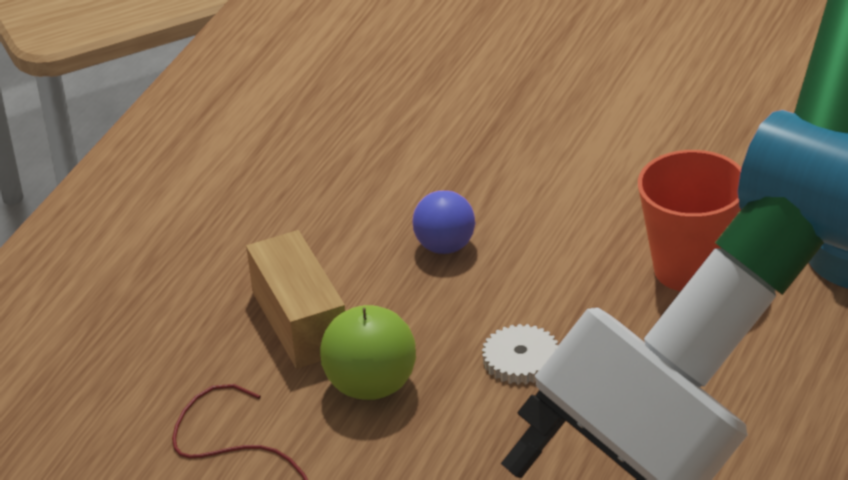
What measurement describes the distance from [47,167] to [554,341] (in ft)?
4.990

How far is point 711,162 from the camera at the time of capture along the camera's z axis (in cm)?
178.2

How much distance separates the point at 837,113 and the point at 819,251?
0.348 metres

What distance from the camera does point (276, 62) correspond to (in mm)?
2063

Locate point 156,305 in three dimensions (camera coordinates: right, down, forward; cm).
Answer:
(-20.9, 5.1, 180.9)

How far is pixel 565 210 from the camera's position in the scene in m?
1.872

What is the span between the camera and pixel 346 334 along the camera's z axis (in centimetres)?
167.4

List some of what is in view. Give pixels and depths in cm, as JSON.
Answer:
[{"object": "cup", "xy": [689, 194], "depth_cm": 180.0}]

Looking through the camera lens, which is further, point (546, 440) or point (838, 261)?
point (838, 261)

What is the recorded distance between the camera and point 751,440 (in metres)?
1.652

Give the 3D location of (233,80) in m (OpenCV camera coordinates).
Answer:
(-0.168, -0.141, 2.045)

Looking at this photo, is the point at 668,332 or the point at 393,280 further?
the point at 393,280

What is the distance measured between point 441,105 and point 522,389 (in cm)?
37.1

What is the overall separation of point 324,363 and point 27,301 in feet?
0.911

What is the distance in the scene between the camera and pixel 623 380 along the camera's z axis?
1.439 meters

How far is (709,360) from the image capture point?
1.437m

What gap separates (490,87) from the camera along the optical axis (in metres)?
2.013

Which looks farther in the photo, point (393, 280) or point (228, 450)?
point (393, 280)
